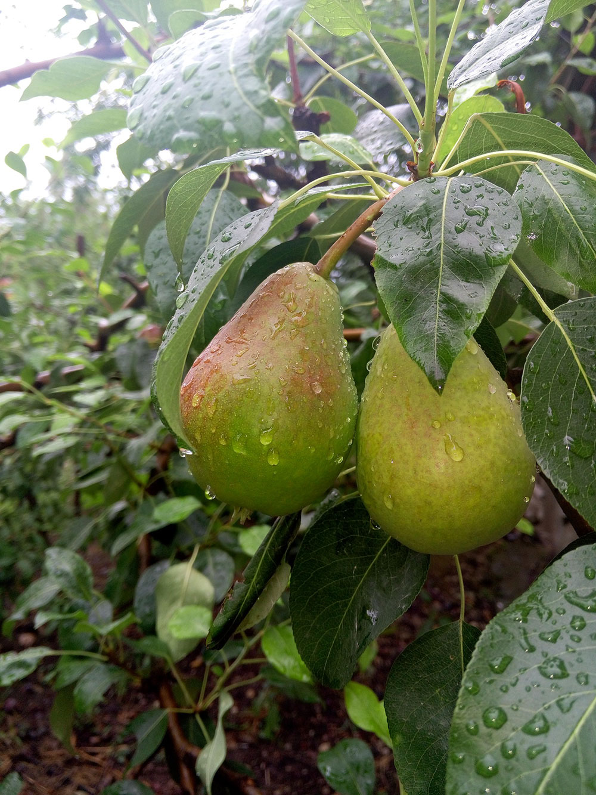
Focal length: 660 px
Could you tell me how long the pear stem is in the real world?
4.4 centimetres
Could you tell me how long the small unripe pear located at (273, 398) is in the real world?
8.2 centimetres
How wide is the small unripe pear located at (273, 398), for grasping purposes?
5.6 centimetres
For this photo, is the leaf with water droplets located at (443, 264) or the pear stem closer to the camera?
the leaf with water droplets
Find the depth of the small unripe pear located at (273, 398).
20.6 centimetres
